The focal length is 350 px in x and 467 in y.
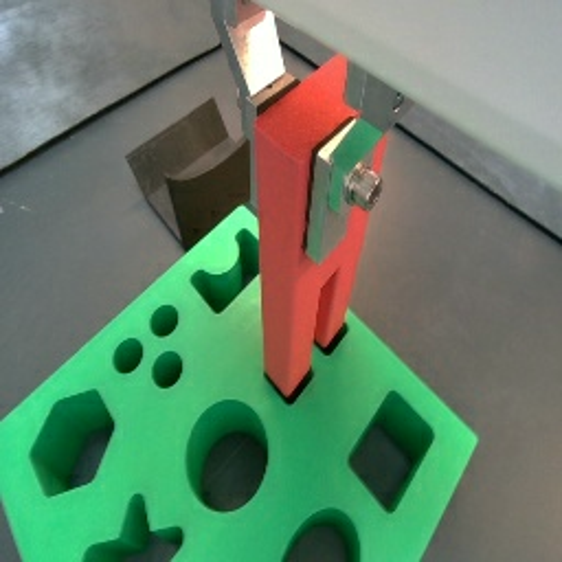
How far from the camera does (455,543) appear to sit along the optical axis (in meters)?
0.234

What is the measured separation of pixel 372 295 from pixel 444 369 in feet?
0.258

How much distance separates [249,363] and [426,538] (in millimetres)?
134

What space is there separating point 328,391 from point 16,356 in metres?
0.275

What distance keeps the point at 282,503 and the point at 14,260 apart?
332mm

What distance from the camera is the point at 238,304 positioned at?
0.267 meters

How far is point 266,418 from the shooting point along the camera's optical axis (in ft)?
0.743

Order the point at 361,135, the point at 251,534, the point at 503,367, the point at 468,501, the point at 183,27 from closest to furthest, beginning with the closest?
the point at 361,135
the point at 251,534
the point at 468,501
the point at 503,367
the point at 183,27

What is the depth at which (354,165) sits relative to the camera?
0.109 meters

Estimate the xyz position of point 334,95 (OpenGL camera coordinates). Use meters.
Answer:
(0.022, 0.052, -0.127)

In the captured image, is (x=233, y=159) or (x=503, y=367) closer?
(x=503, y=367)

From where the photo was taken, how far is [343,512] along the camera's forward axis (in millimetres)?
201

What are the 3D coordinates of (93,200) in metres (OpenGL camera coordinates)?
(-0.205, 0.070, -0.388)

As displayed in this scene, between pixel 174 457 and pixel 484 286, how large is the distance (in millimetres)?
299

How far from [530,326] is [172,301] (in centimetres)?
31.4

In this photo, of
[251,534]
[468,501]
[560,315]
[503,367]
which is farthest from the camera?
[560,315]

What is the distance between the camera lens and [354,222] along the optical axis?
0.168 metres

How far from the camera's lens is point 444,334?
0.306m

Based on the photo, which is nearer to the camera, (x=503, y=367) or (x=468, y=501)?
(x=468, y=501)

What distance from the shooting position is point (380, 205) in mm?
378

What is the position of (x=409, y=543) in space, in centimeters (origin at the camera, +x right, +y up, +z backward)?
(7.6, -11.0, -19.2)

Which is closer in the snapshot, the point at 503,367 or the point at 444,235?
the point at 503,367

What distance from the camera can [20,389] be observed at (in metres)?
0.289
